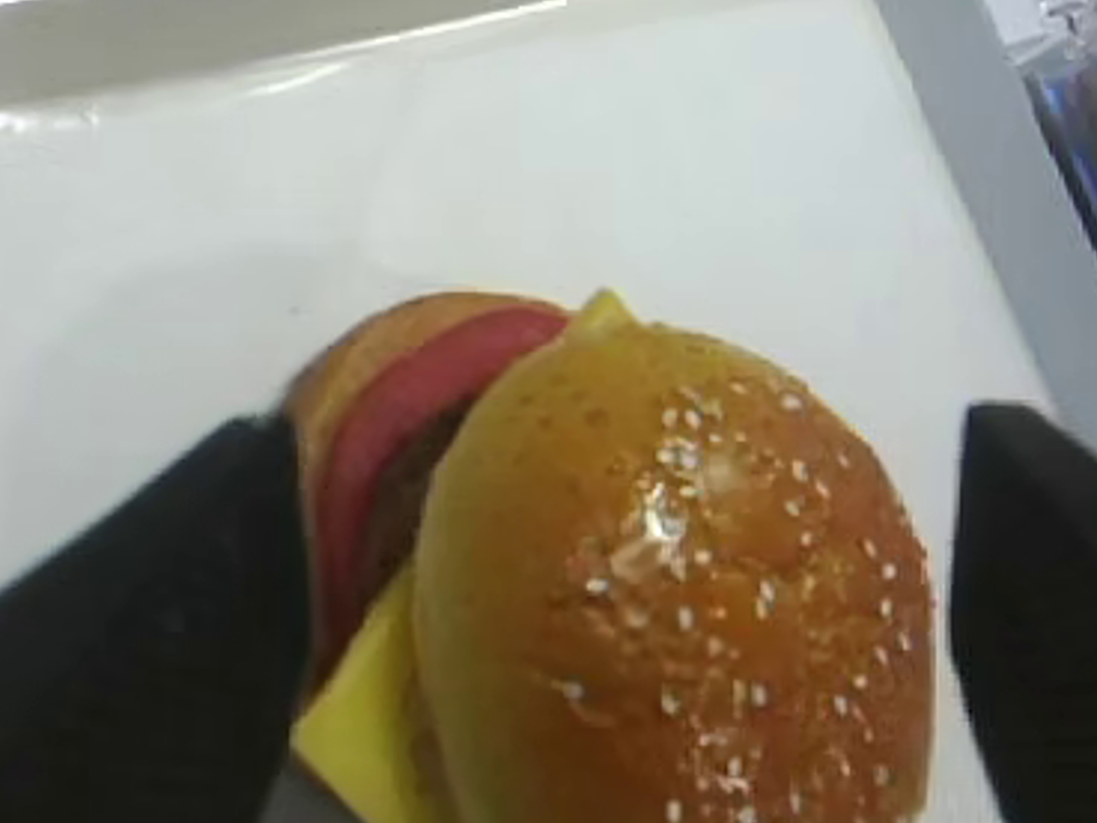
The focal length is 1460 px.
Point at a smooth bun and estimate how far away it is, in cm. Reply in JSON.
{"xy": [678, 597], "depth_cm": 17.6}
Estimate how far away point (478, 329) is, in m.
0.234
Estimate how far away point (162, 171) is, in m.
0.233
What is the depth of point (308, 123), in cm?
25.4
